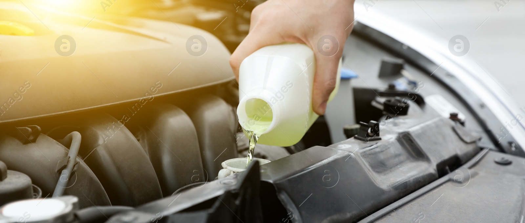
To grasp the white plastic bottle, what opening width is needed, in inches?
About 4.3 in
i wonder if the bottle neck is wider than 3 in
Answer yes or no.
No
